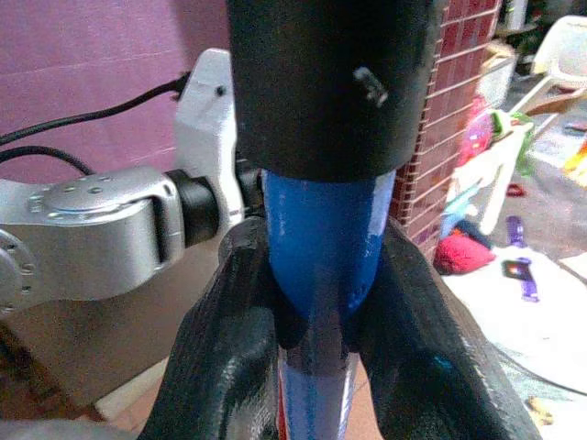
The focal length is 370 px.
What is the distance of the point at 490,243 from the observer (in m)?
1.263

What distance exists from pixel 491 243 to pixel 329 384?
1.353 metres

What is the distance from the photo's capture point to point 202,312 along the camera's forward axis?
6.3cm

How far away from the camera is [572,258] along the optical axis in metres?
1.232

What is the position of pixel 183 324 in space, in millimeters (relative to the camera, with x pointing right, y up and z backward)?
(-19, -19, -63)

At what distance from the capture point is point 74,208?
186 millimetres

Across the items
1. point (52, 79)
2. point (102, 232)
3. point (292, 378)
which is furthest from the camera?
point (52, 79)

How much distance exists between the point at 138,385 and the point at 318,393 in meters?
1.029

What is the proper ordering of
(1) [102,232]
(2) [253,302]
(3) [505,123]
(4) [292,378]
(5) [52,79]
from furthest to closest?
(3) [505,123]
(5) [52,79]
(1) [102,232]
(4) [292,378]
(2) [253,302]

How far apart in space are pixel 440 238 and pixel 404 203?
0.589m

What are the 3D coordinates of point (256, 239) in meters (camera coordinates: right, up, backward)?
(-0.008, -0.005, -0.077)

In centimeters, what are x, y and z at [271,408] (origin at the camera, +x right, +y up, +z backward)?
(-0.4, -3.2, -6.2)

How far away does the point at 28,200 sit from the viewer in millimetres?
192

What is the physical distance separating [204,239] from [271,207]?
0.185 metres

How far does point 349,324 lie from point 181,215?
166 millimetres

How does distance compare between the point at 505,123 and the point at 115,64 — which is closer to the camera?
the point at 115,64

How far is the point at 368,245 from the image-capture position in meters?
0.061

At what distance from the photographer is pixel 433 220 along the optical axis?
0.865 metres

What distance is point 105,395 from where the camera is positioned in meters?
0.906

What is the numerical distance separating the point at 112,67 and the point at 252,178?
494mm

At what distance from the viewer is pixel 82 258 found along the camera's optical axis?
190 mm

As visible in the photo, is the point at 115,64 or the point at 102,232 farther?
the point at 115,64
